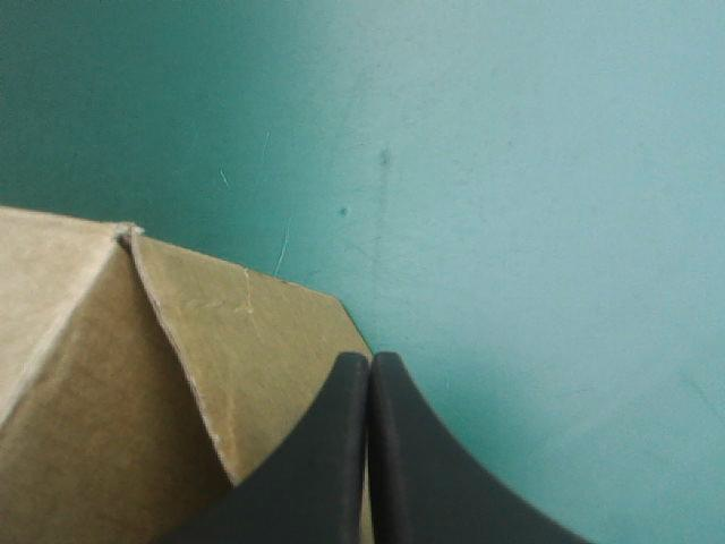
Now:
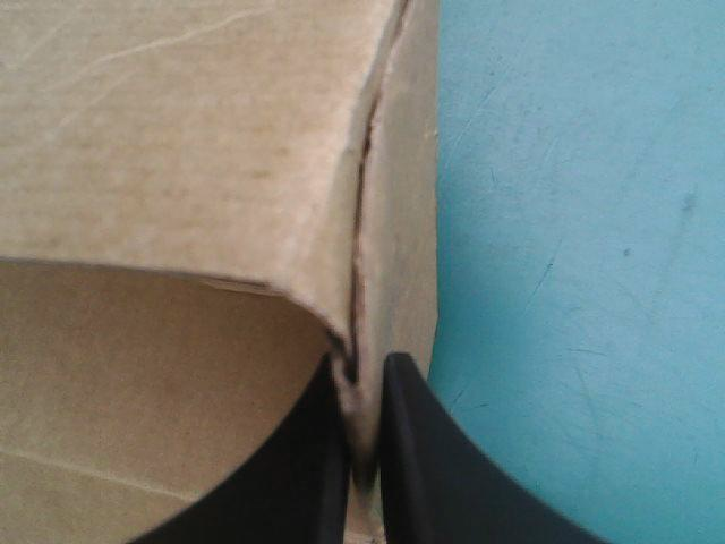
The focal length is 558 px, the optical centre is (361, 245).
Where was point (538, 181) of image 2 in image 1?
[261, 171]
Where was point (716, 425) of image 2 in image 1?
[455, 344]
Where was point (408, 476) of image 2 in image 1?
on the gripper
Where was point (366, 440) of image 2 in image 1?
moved
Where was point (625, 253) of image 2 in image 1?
[343, 212]
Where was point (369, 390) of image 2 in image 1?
moved
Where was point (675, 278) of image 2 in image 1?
[388, 222]
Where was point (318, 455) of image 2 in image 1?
on the gripper
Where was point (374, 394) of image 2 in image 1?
moved
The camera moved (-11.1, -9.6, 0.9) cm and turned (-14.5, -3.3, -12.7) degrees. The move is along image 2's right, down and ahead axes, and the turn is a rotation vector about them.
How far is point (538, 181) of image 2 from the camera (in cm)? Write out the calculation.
In image 1: (261, 171)
Lens distortion: small
Corrected for the turn = (261, 171) rotated by (14.5, 3.3, 12.7) degrees = (324, 3)
Disparity in x = 324 - 538 = -214 px
Pixels from centre = 324 - 361 = -37 px
Depth = (focal length * move right - pixels from centre * move ahead) / disparity = (558 * (-11.1) - (-37) * 0.9) / (-214) = (-6193.8 - (-33.3)) / (-214) = -6160.5 / (-214) = 28.8 cm
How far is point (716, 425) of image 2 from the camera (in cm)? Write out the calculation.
In image 1: (455, 344)
Lens distortion: small
Corrected for the turn = (455, 344) rotated by (14.5, 3.3, 12.7) degrees = (478, 225)
Disparity in x = 478 - 716 = -238 px
Pixels from centre = 478 - 361 = 117 px
Depth = (focal length * move right - pixels from centre * move ahead) / disparity = (558 * (-11.1) - 117 * 0.9) / (-238) = (-6193.8 - 105.3) / (-238) = -6299.1 / (-238) = 26.5 cm
